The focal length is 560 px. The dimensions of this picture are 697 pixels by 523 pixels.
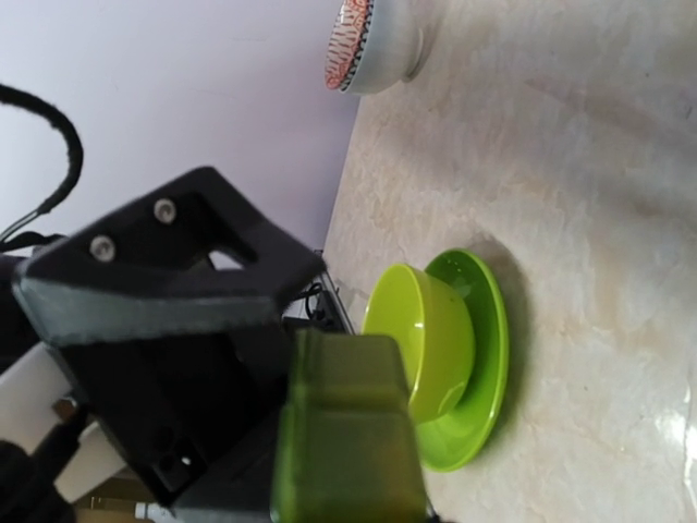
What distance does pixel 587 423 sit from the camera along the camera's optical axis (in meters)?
0.251

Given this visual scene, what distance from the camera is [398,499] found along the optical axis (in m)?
0.077

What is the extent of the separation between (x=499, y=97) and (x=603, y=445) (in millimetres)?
248

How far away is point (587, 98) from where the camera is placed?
28.5 cm

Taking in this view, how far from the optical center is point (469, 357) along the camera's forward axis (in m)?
0.335

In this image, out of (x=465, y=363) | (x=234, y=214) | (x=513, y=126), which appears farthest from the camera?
(x=513, y=126)

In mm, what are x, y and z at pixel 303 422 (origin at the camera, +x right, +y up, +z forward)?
(-7, -27, 92)

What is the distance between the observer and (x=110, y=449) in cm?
15.8

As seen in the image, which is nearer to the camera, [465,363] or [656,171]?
[656,171]

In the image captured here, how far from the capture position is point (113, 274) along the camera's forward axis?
0.404 ft

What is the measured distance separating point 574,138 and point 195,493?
10.25 inches

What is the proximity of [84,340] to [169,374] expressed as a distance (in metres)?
0.036

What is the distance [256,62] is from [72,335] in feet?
2.203

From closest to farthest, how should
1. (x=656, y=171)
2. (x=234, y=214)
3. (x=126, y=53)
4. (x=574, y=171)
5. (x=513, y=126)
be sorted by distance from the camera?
1. (x=234, y=214)
2. (x=656, y=171)
3. (x=574, y=171)
4. (x=513, y=126)
5. (x=126, y=53)

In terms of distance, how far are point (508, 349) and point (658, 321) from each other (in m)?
0.097

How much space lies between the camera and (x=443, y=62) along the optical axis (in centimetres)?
48.5

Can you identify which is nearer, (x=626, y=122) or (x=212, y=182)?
(x=212, y=182)

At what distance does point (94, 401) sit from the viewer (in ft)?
0.476

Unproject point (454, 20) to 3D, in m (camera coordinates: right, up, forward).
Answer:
(0.100, 0.218, 0.472)

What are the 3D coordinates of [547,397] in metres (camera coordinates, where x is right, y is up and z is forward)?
(0.110, -0.073, 0.285)

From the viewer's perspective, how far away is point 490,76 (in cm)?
39.6

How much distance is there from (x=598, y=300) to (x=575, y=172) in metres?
0.074
